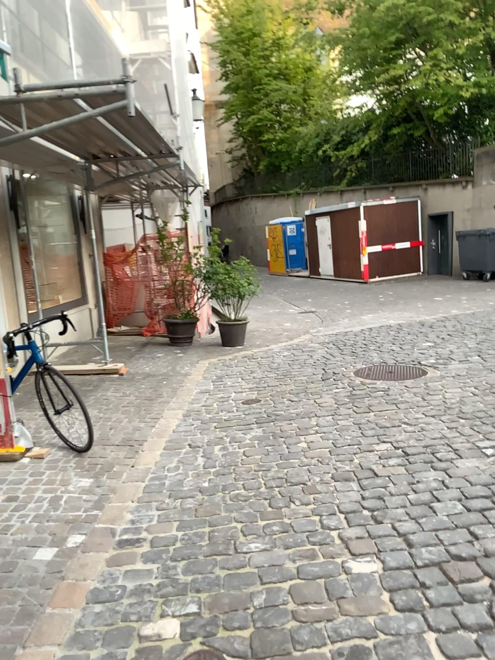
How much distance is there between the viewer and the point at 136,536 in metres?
2.76

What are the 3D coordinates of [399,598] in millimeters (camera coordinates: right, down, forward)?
(598, 1068, 2164)

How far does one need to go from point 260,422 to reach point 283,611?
2195 millimetres

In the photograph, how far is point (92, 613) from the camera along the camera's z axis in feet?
7.24

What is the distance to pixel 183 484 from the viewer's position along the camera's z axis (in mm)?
3295

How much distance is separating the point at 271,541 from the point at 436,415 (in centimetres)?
206

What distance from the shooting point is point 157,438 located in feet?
13.4

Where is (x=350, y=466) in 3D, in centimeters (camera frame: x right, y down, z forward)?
(63, 86, 338)

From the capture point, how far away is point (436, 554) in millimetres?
2422

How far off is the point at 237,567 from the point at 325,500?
723 mm

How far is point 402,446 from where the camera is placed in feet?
11.9

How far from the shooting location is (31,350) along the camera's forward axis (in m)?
3.83

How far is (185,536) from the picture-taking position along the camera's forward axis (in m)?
2.73

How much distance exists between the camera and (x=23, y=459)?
12.2 ft

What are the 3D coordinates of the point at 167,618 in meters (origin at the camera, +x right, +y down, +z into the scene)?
(-0.32, 1.14, 2.15)

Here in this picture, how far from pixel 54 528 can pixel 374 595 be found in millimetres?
1653
